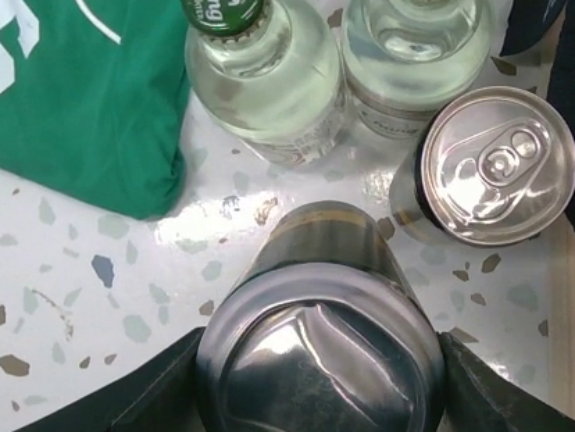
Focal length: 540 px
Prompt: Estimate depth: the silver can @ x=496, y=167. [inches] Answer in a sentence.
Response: The silver can @ x=496, y=167 lies at roughly 7.0 in from the camera.

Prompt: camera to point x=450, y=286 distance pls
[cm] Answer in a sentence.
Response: The distance from the camera to point x=450, y=286 is 32.0 cm.

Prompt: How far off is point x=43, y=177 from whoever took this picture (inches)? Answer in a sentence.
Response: Relative to the camera, point x=43, y=177 sits at a depth of 13.6 in.

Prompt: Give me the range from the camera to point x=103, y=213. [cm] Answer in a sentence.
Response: From the viewpoint of this photo, point x=103, y=213 is 35.7 cm away.

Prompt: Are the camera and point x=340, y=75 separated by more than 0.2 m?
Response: Yes

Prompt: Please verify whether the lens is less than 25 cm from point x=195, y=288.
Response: No

